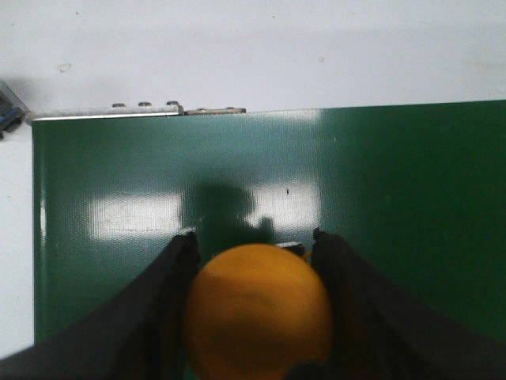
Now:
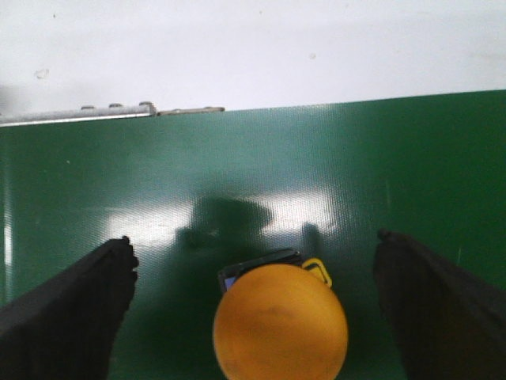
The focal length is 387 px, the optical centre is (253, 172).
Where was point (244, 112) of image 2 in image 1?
[261, 113]
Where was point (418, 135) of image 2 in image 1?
[418, 139]
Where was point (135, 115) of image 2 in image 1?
[165, 114]
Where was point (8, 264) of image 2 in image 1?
[42, 245]
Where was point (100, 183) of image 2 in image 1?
[128, 174]
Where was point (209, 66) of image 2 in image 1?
[223, 66]
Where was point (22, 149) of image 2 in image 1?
[57, 141]
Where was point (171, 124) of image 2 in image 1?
[194, 122]
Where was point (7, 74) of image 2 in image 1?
[31, 66]
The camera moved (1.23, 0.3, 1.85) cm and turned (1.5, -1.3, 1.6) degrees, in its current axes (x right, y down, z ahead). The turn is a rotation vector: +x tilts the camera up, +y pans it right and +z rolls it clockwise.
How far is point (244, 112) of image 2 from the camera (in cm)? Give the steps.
Same point in image 1: (261, 113)
Lens distortion: small
Without the rotation = (261, 113) rotated by (-1.5, 1.3, -1.6) degrees = (268, 123)
Shift in x = 268 - 244 = 24 px
Pixels from centre = 268 - 253 = 15 px
Depth = (focal length * move right - pixels from centre * move ahead) / shift = (387 * 1.23 - 15 * 1.85) / 24 = (476.01 - 27.75) / 24 = 448.26 / 24 = 18.7 cm
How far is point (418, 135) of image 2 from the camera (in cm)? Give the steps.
Same point in image 1: (418, 139)
Lens distortion: small
Without the rotation = (418, 139) rotated by (-1.5, 1.3, -1.6) degrees = (427, 144)
Shift in x = 427 - 418 = 9 px, too small to triangulate
Depth by eye: about 19.0 cm
